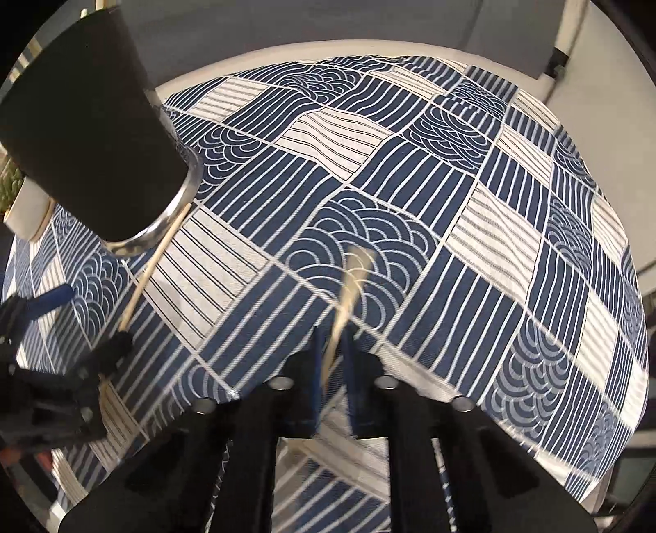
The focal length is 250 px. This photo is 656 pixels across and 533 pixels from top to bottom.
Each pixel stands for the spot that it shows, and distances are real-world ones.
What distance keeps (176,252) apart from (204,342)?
0.067 metres

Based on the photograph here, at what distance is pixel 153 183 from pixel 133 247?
53 millimetres

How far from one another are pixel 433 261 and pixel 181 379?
169mm

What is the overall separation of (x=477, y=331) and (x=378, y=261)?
2.97 inches

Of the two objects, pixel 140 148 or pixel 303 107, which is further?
pixel 303 107

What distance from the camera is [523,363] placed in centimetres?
12.0

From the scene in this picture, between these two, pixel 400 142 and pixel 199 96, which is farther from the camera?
pixel 199 96

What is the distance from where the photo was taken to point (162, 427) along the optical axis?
11.0cm

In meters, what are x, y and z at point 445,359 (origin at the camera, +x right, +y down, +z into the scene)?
(0.066, 0.048, 0.125)

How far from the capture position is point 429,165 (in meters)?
0.172

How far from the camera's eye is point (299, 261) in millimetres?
147

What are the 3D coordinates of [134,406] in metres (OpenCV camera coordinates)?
(-0.129, 0.090, 0.114)

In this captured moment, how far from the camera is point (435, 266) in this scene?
0.472ft

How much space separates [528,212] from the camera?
159mm

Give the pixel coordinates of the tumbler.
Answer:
(90, 135)

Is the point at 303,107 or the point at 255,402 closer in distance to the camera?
the point at 255,402

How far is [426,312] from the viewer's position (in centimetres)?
13.5

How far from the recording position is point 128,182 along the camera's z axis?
0.371 feet
